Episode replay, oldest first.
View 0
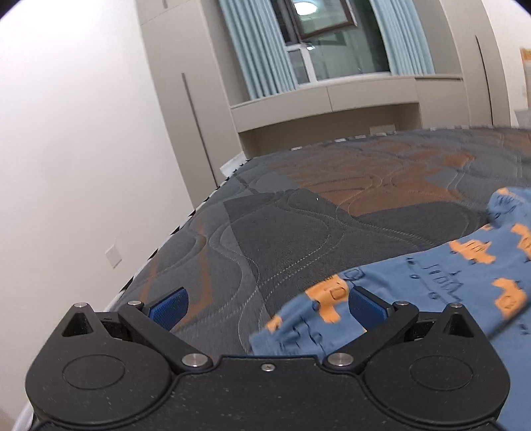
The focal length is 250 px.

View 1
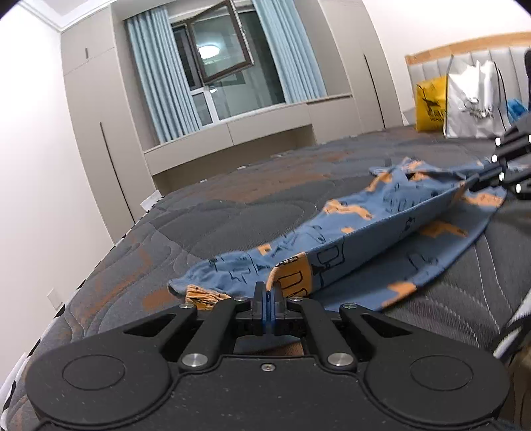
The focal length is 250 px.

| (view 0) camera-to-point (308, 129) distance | 186cm |
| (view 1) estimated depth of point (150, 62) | 175cm |
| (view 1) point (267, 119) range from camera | 179cm |
